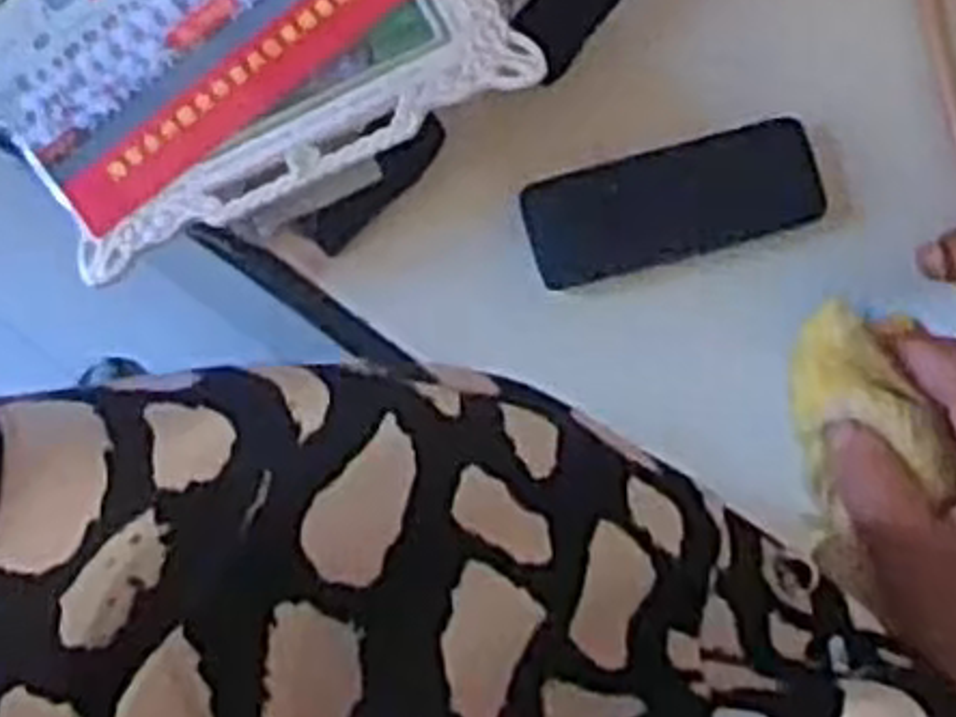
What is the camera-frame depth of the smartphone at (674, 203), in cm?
75.0
